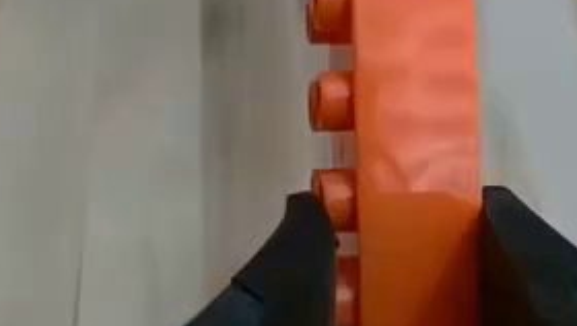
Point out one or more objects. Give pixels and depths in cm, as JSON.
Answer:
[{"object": "orange studded brick", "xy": [411, 112], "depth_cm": 10.0}]

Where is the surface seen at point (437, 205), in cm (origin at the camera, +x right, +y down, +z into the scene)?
(2.3, 0.6, 10.0)

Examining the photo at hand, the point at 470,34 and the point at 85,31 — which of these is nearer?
the point at 470,34

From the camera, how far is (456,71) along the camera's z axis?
0.326ft

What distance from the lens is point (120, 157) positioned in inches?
10.36

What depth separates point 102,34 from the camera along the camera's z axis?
0.937 feet

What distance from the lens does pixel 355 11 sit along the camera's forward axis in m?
0.100

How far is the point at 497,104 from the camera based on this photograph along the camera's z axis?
282 mm

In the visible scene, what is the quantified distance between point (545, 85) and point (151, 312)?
18.8 centimetres

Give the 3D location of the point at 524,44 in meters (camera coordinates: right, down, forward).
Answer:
(0.107, -0.054, 0.296)

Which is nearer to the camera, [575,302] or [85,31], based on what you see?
[575,302]

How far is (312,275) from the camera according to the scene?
80mm

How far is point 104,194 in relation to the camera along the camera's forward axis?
257mm

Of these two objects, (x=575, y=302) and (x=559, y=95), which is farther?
(x=559, y=95)

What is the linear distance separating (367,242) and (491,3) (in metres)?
0.237

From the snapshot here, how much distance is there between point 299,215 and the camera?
98mm

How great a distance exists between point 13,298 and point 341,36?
18.2cm

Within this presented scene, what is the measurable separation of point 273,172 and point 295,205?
16.2 cm
